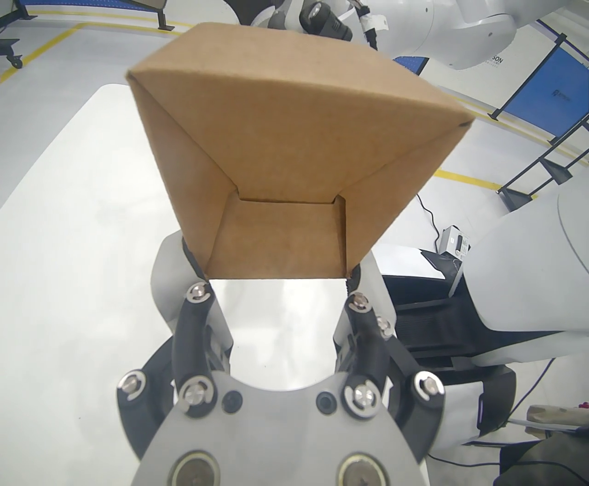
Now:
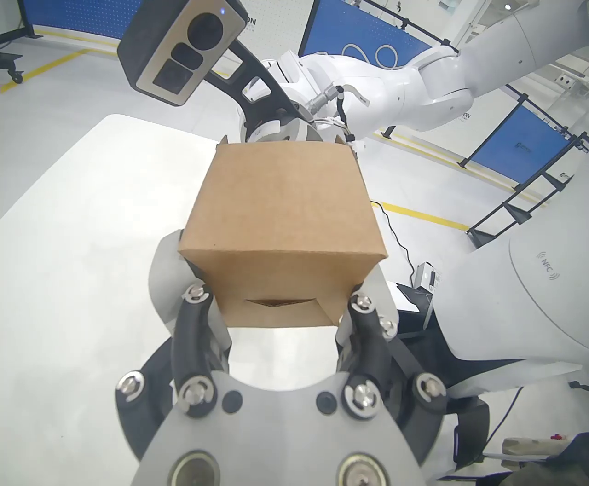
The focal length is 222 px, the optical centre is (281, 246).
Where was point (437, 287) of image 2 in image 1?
[464, 252]
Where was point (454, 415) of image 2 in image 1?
[479, 383]
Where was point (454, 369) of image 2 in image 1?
[483, 338]
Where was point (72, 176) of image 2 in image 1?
[70, 155]
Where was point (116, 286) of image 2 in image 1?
[124, 266]
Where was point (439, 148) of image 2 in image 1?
[468, 98]
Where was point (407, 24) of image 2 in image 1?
out of view
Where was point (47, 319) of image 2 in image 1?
[58, 303]
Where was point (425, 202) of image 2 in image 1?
[453, 160]
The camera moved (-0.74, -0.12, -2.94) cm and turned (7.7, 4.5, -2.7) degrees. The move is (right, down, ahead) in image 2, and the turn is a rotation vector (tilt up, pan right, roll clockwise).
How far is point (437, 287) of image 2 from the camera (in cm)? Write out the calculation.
Same point in image 1: (464, 252)
Lens distortion: too large to triangulate
Estimated depth ≈ 46.9 cm
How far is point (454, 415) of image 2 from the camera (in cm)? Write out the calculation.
Same point in image 1: (479, 383)
Lens distortion: too large to triangulate
Estimated depth ≈ 58.2 cm
